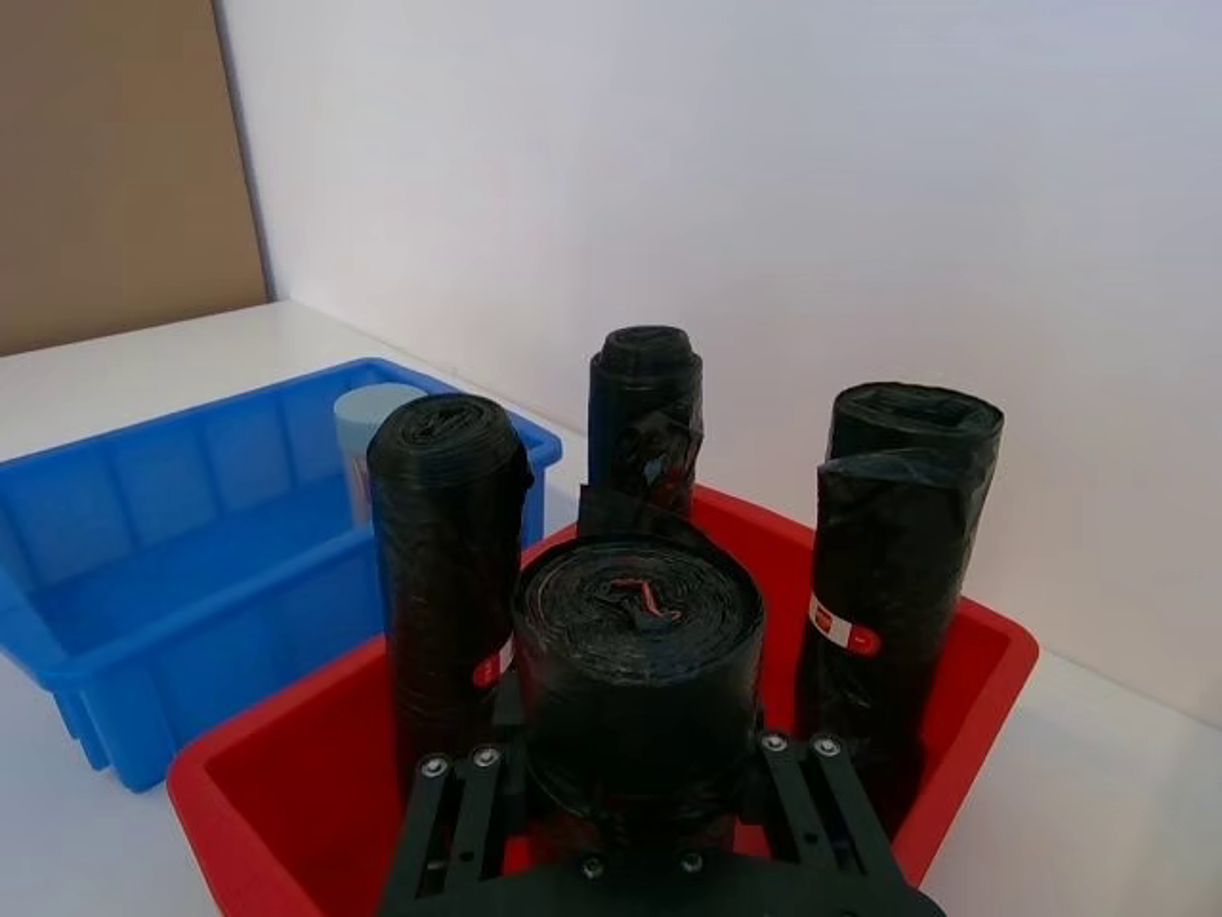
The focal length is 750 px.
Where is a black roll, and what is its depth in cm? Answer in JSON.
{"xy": [638, 629], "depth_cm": 12.7}
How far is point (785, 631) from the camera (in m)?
0.330
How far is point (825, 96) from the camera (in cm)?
35.2
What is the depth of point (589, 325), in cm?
51.2
